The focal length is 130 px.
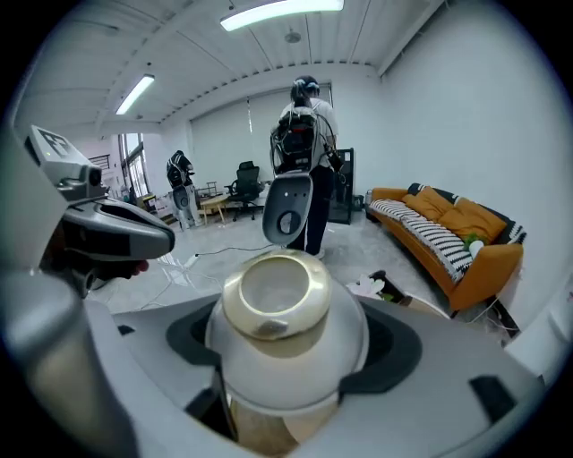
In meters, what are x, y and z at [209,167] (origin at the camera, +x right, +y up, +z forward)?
(-2.144, 1.660, 3.156)

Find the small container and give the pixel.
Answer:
(279, 309)

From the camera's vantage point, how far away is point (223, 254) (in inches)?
61.37

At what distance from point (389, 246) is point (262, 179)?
2.877 meters

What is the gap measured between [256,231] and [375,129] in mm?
2997

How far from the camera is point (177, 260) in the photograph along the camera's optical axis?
4.814 feet

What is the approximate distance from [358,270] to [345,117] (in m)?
2.798

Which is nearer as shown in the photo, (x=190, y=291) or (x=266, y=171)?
(x=190, y=291)

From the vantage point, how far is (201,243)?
186.0 centimetres

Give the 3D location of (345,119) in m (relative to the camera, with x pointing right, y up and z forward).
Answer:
(1.110, 2.165, 2.116)

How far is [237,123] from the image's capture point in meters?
2.611

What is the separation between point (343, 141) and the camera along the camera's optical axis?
2.316m

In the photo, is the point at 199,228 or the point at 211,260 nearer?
the point at 211,260

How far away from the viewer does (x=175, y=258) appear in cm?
152.4

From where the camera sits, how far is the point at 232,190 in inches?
111.38

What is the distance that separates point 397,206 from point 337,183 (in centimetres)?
87.1

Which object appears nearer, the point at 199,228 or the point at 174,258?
the point at 174,258

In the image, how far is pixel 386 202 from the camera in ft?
5.276
